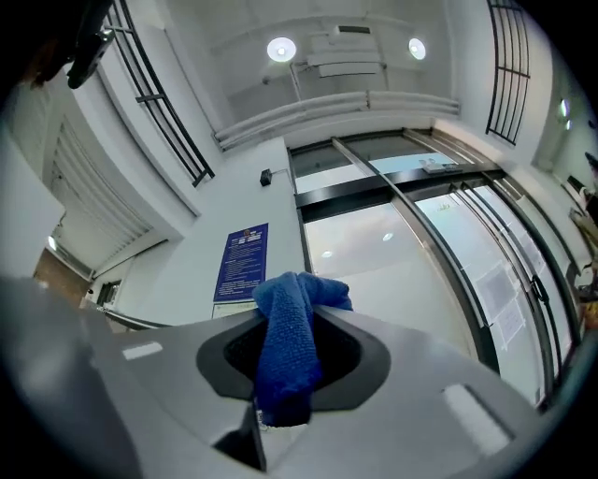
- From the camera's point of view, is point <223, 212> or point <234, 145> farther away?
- Point <234, 145>
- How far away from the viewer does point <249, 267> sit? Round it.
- 0.7m
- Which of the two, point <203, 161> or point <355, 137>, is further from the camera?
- Point <355, 137>
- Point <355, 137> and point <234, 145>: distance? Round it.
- 2.4m
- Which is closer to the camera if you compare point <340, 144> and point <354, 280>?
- Point <354, 280>
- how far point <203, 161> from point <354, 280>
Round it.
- 2.4m
